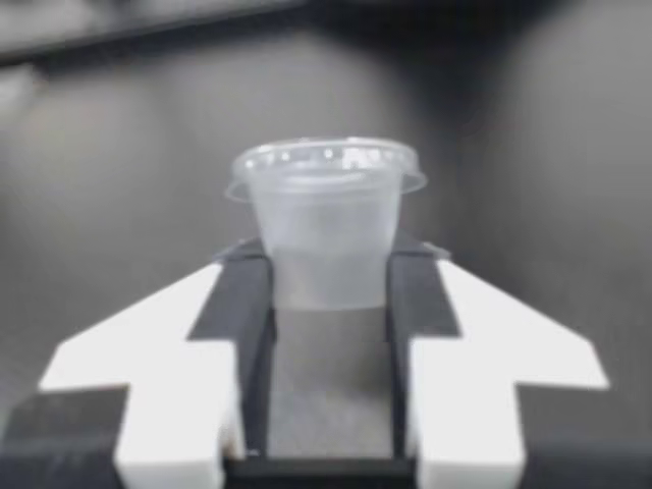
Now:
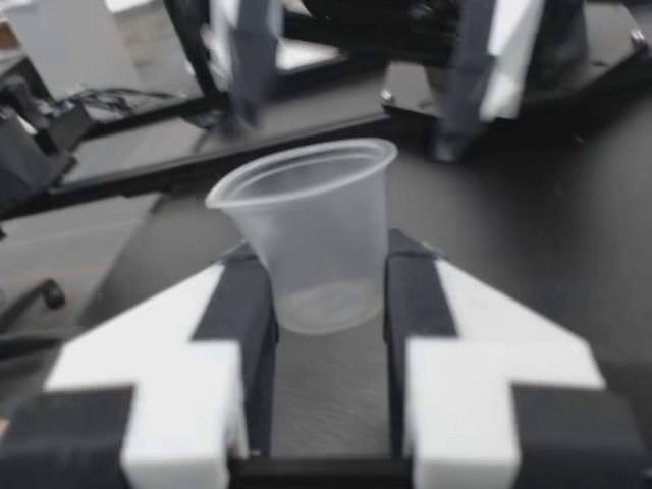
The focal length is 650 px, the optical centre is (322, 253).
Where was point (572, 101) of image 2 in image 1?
out of view
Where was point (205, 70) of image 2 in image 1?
out of view
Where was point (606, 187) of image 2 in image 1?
[542, 77]
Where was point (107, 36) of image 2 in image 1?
out of view
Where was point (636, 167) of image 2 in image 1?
[574, 57]
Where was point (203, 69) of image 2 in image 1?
out of view
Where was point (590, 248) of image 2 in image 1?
[523, 138]
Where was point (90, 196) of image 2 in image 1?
out of view
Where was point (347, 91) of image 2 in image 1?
out of view
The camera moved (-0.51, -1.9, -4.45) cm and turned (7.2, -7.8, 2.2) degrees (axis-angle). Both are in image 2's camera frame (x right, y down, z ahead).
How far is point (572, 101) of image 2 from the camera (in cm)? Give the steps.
Same point in image 1: out of view, so can't triangulate
Depth by eye ~ 47.2 cm
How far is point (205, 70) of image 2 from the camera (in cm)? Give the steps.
Same point in image 1: out of view, so can't triangulate
Depth by eye ~ 77.3 cm
